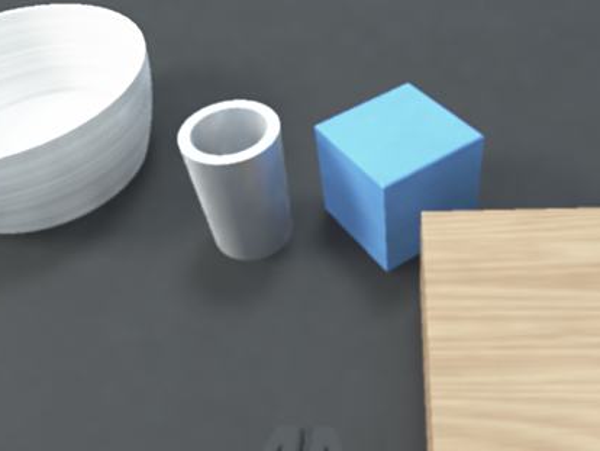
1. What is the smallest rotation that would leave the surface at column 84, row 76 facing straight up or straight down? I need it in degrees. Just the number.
70
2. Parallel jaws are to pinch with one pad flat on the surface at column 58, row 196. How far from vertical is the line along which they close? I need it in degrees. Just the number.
72
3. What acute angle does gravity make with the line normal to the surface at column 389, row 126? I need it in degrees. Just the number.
0
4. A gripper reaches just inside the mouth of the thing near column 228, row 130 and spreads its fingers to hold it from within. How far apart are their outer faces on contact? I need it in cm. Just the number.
3.3
